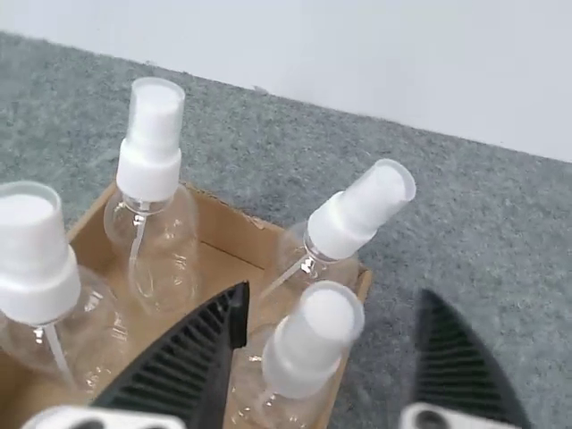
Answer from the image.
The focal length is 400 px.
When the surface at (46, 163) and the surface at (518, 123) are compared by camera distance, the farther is the surface at (518, 123).
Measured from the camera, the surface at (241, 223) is 254 mm away.
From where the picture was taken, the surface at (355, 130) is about 378 mm away.
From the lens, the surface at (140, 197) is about 163 mm away.
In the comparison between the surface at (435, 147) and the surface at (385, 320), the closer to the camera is the surface at (385, 320).
